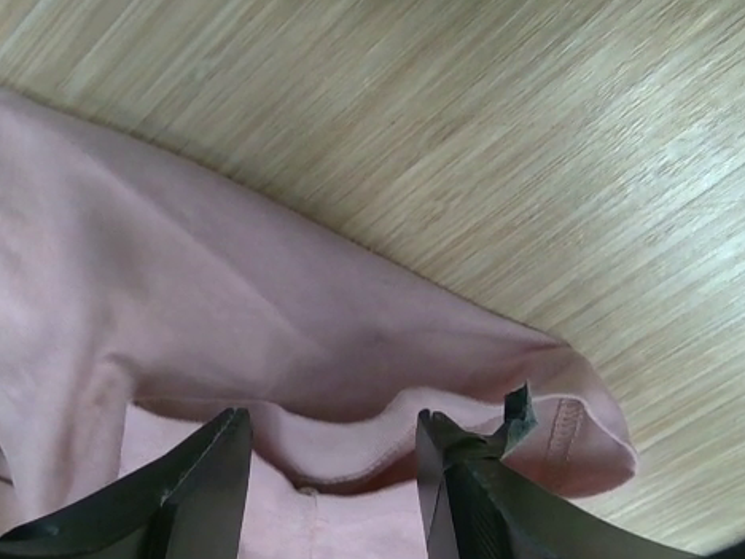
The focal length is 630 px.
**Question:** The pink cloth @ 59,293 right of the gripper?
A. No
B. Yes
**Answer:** A. No

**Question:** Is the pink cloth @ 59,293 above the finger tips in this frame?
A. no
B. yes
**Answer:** B. yes

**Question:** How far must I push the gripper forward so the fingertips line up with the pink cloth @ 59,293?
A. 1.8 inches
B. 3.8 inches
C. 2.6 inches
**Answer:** A. 1.8 inches

